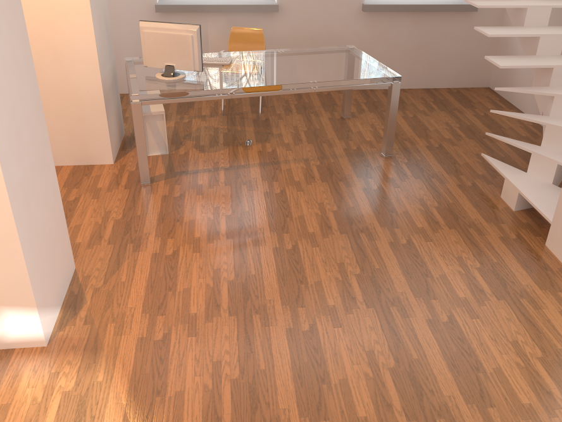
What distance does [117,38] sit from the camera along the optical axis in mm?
6211

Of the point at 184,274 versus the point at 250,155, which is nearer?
the point at 184,274

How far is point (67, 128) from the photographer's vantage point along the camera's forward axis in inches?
185

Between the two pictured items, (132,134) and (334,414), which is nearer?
(334,414)

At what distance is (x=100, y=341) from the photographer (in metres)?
3.02

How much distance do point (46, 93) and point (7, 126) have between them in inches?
85.0

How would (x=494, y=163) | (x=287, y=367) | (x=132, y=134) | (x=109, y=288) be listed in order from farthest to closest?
(x=132, y=134), (x=494, y=163), (x=109, y=288), (x=287, y=367)

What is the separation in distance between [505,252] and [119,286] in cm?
253

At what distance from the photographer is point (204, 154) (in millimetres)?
5084

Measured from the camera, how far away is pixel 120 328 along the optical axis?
10.2ft

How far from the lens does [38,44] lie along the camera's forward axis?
4.34m

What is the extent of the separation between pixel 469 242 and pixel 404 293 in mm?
797

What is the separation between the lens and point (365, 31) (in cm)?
644

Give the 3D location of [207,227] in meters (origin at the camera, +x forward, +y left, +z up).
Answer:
(4.01, 0.53, -0.12)

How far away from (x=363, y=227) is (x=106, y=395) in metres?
2.10

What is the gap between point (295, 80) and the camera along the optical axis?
4.57 m

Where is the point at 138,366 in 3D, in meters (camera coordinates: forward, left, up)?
(2.86, 0.72, -0.79)

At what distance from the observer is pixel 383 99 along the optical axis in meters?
6.47

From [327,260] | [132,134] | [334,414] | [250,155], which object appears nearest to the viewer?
[334,414]

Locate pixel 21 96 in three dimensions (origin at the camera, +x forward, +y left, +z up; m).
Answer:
(2.73, 1.26, 0.56)

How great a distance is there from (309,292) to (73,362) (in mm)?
1358

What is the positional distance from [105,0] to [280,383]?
12.0 ft

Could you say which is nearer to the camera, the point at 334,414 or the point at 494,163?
the point at 334,414
